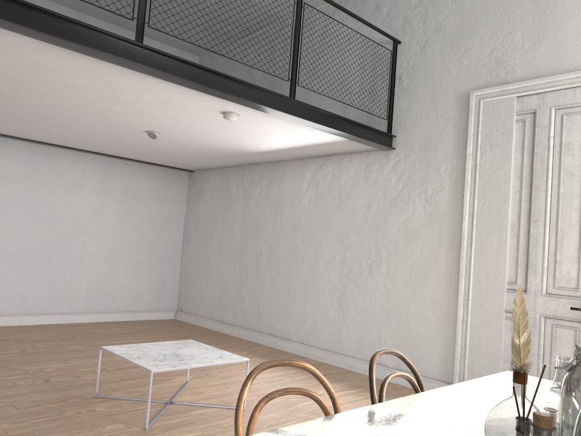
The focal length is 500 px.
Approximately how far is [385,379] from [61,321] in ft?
20.9

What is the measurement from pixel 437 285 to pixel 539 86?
2.02 metres

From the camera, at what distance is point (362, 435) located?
1.39 meters

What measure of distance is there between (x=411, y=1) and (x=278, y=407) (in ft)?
14.4

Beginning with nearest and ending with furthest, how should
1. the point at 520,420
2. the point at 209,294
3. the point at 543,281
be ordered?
the point at 520,420, the point at 543,281, the point at 209,294

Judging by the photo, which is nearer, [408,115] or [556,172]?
[556,172]

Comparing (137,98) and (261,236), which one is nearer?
(137,98)

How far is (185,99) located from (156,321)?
4.71 metres

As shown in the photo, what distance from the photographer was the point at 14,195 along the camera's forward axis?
6657 millimetres

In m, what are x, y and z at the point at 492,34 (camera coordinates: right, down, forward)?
(1.92, -1.78, 4.77)

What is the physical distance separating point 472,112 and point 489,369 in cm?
239

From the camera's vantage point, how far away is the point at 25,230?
6758mm

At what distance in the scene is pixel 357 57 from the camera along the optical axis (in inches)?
236

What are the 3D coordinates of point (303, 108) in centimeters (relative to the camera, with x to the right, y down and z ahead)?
(12, -103, 455)

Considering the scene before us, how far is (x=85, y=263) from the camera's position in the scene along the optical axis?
7314 mm

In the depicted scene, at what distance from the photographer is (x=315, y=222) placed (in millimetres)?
6222

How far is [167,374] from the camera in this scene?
15.8ft

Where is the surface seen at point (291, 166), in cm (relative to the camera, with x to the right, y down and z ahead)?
(2, -74, 663)

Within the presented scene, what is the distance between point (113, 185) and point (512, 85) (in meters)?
5.61

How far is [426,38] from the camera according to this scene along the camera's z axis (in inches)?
208

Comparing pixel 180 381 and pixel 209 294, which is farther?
pixel 209 294

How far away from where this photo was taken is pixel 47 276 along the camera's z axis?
6952 millimetres

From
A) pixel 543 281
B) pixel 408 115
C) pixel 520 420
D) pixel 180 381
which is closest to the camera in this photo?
pixel 520 420
